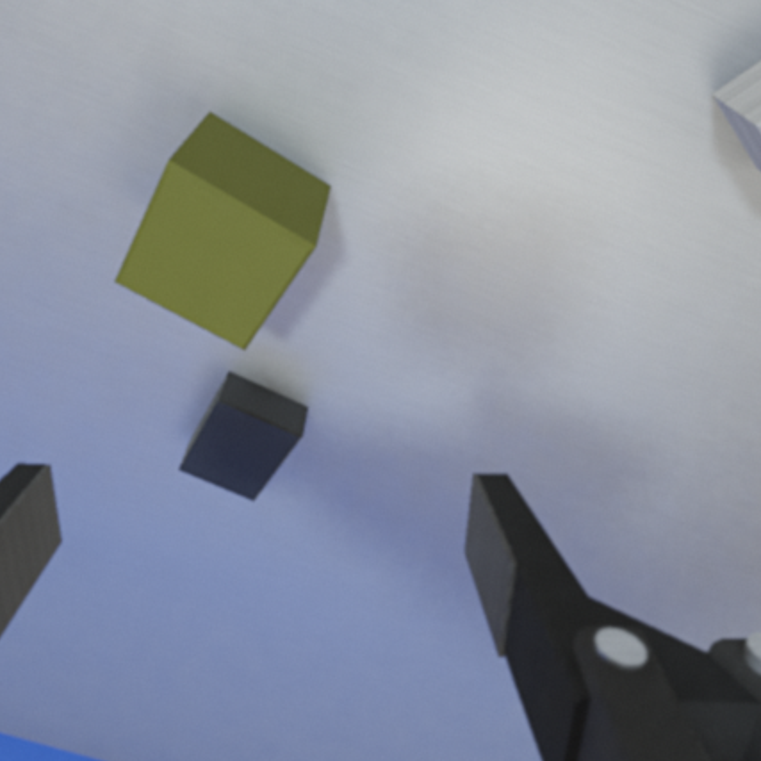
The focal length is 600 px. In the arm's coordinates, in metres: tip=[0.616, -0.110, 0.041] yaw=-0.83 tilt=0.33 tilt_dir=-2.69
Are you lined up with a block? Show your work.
Block: at (225, 232)
Spot straight below the gripper: (328, 215)
Gap right in the picture ≈ -0.021 m
Gap up in the picture ≈ 0.014 m (measured parallel to the ground, though from here the point appears below the landing spot)
Picture right, in the arm's axes = (cos(yaw), sin(yaw)) = (cos(-0.83), sin(-0.83)) = (0.675, -0.738)
Picture up, in the arm's axes = (-sin(yaw), cos(yaw)) = (0.738, 0.675)
Move = gap right × picture right + gap up × picture up = -0.021 × (0.675, -0.738) + 0.014 × (0.738, 0.675) = (-0.004, 0.025) m
New position = tip + move = (0.616, -0.110) + (-0.004, 0.025) = (0.612, -0.085) m
Length of the move = √((-0.004)² + 0.025²) = 0.025 m
Lined up (within 0.02 m)? 0.025 ≥ 0.02, so no
